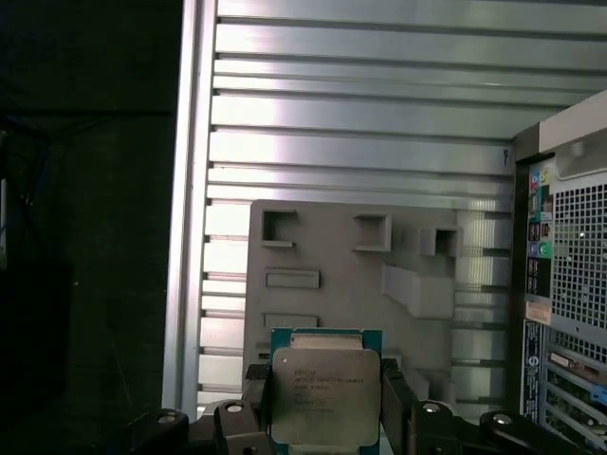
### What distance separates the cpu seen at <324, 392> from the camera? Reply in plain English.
About 0.147 metres from the camera.

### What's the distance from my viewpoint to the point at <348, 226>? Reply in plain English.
Around 0.397 metres.

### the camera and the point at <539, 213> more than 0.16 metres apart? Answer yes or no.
yes

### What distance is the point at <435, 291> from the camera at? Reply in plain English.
Close to 0.256 metres.

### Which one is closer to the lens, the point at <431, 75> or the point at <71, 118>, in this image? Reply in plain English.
The point at <431, 75> is the nearer one.

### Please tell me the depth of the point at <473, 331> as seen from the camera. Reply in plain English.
That's 0.401 metres.

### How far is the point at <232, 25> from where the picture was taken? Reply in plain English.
Close to 0.410 metres.

